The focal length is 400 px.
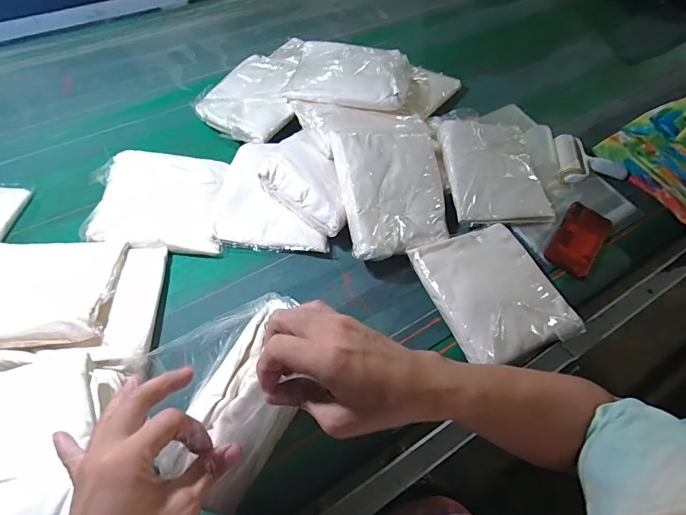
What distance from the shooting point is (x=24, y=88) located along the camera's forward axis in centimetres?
90.5

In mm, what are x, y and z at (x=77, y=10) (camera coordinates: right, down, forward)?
(-714, -664, 1084)

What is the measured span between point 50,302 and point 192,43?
738 millimetres

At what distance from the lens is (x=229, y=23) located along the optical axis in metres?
1.04

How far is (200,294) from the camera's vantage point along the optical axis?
0.67m

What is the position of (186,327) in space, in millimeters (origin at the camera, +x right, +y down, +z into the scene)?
(-253, 112, 650)

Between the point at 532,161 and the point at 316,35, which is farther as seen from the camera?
the point at 316,35

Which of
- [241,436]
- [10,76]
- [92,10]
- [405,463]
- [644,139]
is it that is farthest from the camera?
[92,10]

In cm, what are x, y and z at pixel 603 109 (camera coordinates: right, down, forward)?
(64.5, -36.5, 99.3)

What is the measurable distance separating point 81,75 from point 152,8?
334mm

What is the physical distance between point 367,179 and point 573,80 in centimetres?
71.5

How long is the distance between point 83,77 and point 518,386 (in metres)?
1.09

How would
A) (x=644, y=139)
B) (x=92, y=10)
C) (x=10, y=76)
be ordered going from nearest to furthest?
(x=644, y=139) < (x=10, y=76) < (x=92, y=10)

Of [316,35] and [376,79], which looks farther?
[316,35]

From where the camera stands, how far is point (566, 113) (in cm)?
102.9

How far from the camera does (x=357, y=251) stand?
651 mm

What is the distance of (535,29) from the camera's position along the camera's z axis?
1.03m

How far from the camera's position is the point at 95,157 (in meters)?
0.81

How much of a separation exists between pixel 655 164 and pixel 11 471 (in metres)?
1.09

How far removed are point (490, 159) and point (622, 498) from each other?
0.61 m

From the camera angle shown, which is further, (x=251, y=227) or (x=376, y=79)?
(x=376, y=79)

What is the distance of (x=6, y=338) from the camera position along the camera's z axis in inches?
20.34

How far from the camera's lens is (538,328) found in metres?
0.61
